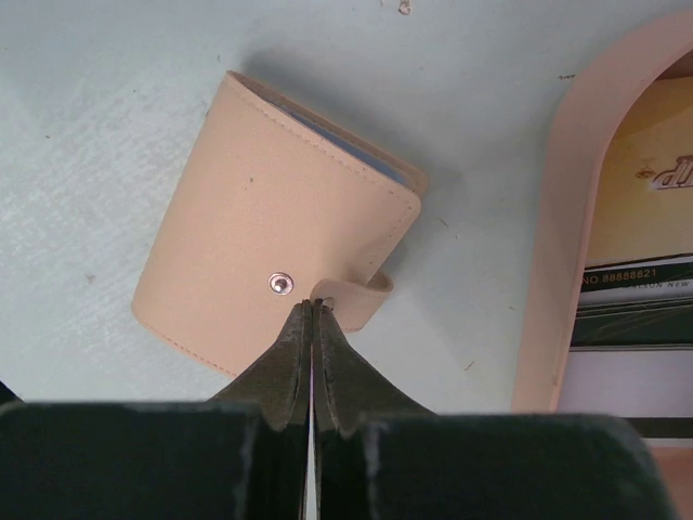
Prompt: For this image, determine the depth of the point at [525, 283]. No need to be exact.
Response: approx. 19 centimetres

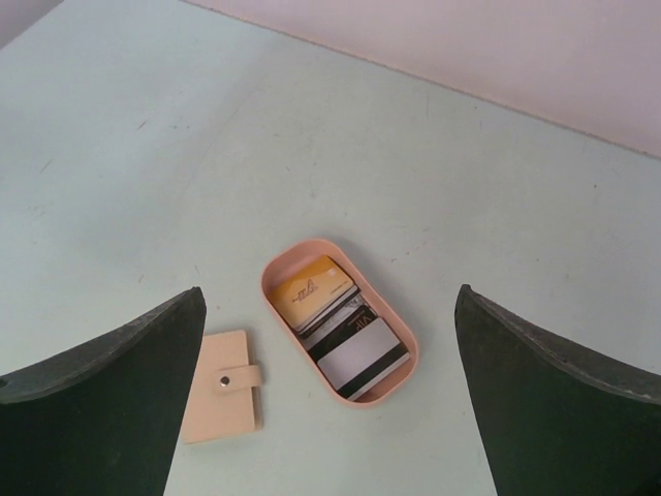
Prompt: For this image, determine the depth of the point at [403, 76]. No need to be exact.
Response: approx. 68 centimetres

